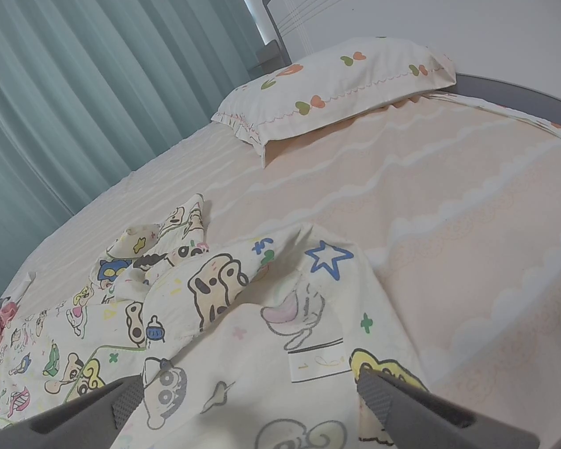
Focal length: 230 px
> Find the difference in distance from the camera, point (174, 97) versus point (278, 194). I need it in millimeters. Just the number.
946
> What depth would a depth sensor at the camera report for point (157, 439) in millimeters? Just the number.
75
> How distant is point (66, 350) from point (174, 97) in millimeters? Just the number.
1421
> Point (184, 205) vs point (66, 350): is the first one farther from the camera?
Yes.
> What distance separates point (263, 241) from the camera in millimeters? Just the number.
127
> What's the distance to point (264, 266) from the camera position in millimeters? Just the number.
122
